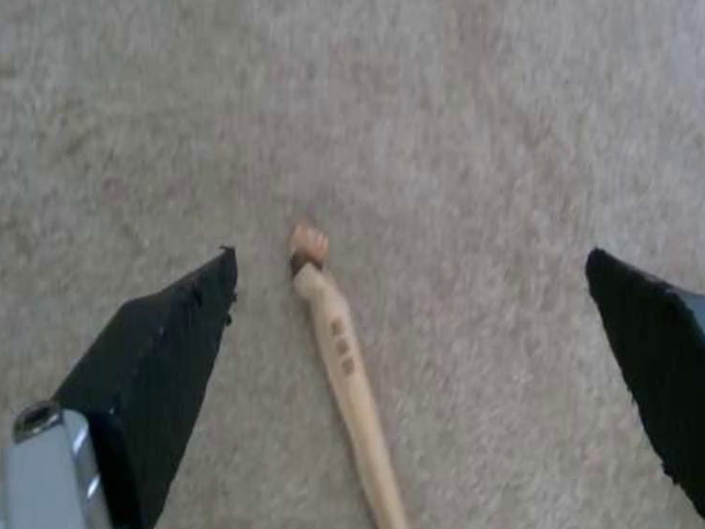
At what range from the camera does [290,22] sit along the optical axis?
258 mm

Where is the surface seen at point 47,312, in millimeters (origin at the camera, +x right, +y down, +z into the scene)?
(-121, 15, 189)

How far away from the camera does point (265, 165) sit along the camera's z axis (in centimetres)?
23.4

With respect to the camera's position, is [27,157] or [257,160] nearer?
[27,157]

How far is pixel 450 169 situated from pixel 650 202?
19.6cm

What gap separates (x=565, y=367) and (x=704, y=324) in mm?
220

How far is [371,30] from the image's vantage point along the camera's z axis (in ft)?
0.915

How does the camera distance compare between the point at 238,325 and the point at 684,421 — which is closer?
the point at 684,421

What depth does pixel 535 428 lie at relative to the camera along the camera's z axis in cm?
26.9

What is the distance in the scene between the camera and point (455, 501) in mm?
240

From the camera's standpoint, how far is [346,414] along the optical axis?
0.716ft

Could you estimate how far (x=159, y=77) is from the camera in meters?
0.223

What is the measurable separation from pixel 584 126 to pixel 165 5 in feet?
0.962

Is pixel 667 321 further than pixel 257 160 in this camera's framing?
No

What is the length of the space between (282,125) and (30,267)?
0.393 feet

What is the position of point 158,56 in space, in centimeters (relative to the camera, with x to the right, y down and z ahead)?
(-9.2, -7.5, 22.5)

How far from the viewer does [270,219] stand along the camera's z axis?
23.0 centimetres

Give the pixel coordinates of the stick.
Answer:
[350, 387]
